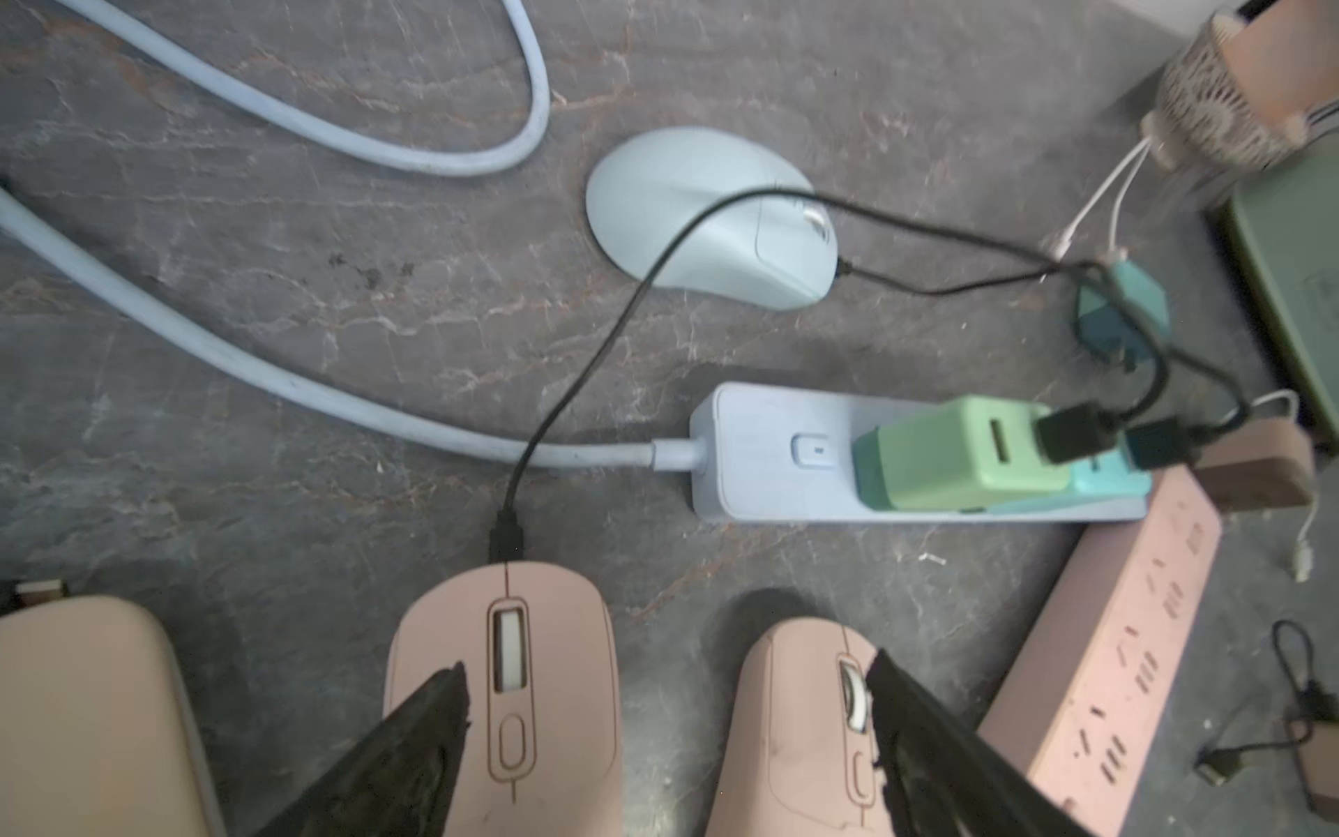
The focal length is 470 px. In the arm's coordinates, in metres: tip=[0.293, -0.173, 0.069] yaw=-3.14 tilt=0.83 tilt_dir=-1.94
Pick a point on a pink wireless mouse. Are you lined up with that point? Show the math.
Pink wireless mouse: pixel (542, 637)
Spot straight below the gripper: (613, 655)
Offset right in the picture ≈ -0.019 m
Offset up in the picture ≈ 0.005 m
Picture right, in the arm's axes = (cos(yaw), sin(yaw)) = (cos(-3.14), sin(-3.14)) = (-1.000, -0.002)
Picture up, in the arm's axes = (-sin(yaw), cos(yaw)) = (0.002, -1.000)
Move = offset right × picture right + offset up × picture up = -0.019 × (-1.000, -0.002) + 0.005 × (0.002, -1.000) = (0.019, -0.005) m
New position = tip + move = (0.293, -0.173) + (0.019, -0.005) = (0.312, -0.178) m
Length of the move = √(0.019² + (-0.005)²) = 0.01965 m
Lined up (within 0.02 m)? 0.01965 < 0.02, so yes
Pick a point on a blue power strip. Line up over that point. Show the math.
Blue power strip: pixel (769, 464)
Spot straight below the gripper: (613, 655)
Offset right in the picture ≈ 0.052 m
Offset up in the picture ≈ 0.054 m
Picture right, in the arm's axes = (cos(yaw), sin(yaw)) = (cos(-3.14), sin(-3.14)) = (-1.000, -0.002)
Picture up, in the arm's axes = (-sin(yaw), cos(yaw)) = (0.002, -1.000)
Move = offset right × picture right + offset up × picture up = 0.052 × (-1.000, -0.002) + 0.054 × (0.002, -1.000) = (-0.052, -0.054) m
New position = tip + move = (0.293, -0.173) + (-0.052, -0.054) = (0.241, -0.227) m
Length of the move = √((-0.052)² + (-0.054)²) = 0.075 m
Already lined up (within 0.02 m)? 0.075 ≥ 0.02, so no
